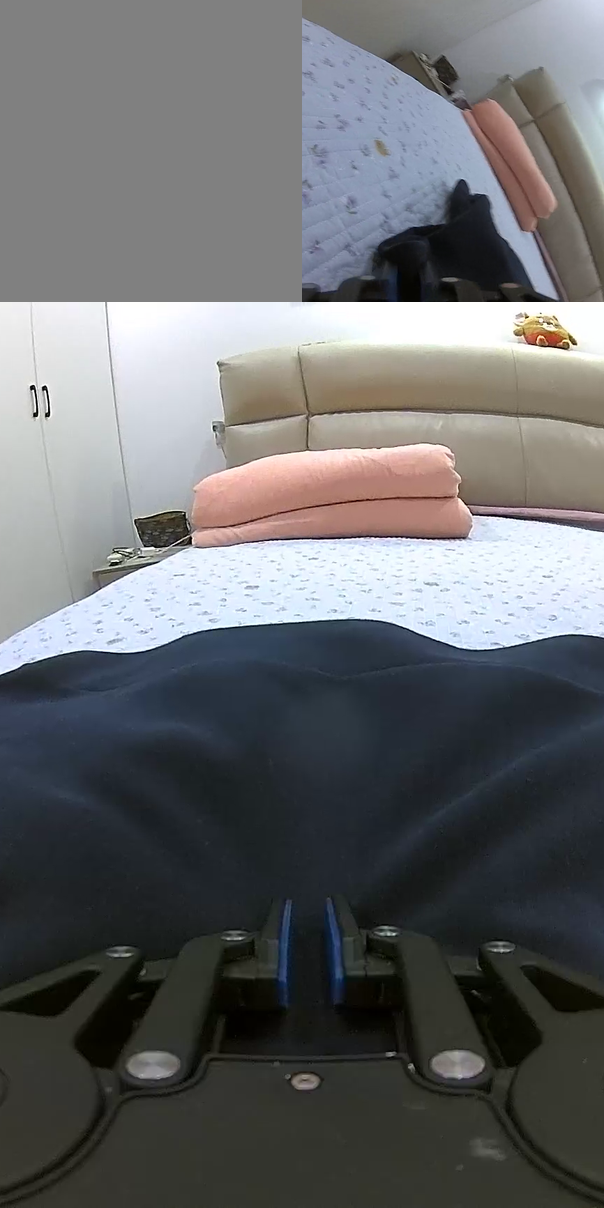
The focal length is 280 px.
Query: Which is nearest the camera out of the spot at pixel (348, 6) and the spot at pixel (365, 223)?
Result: spot at pixel (365, 223)
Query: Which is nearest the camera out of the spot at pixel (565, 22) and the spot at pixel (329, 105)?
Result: spot at pixel (329, 105)
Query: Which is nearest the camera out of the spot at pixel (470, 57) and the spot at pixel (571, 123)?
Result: spot at pixel (571, 123)
